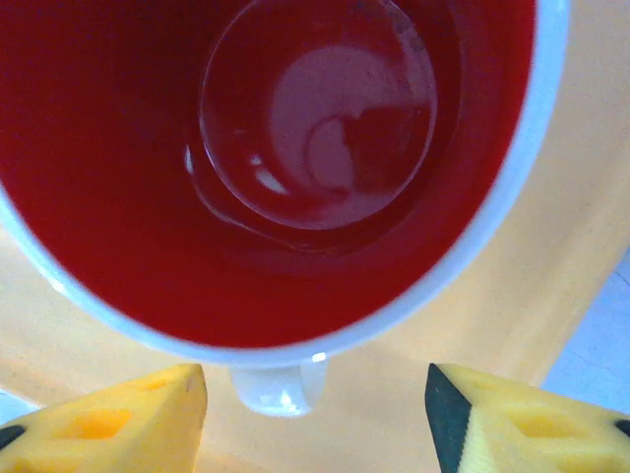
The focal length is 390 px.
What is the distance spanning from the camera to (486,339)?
0.132 meters

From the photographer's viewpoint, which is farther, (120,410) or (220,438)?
(220,438)

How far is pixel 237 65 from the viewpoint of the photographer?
0.119m

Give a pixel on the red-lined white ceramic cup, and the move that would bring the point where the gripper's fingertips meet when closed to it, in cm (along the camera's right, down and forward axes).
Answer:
(324, 128), offset (0.3, -6.9, 2.7)

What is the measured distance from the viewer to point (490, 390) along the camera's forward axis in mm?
74

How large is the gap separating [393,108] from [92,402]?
10.5 cm

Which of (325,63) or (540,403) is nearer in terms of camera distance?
(540,403)

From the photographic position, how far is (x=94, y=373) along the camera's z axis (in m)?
0.170

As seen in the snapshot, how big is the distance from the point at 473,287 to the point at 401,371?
1.60 inches

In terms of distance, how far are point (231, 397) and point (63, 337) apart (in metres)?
0.080

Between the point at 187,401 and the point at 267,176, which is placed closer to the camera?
the point at 187,401

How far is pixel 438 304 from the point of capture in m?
0.133

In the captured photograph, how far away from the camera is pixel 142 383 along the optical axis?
0.258ft

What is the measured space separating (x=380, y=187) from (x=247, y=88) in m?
0.052

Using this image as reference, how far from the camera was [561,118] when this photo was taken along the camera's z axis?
112 mm

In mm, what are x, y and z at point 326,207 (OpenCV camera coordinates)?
(5, -10, 125)

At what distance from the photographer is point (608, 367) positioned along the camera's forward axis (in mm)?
130

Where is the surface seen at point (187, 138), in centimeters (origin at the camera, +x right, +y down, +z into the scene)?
(-3.7, -3.0, 11.7)
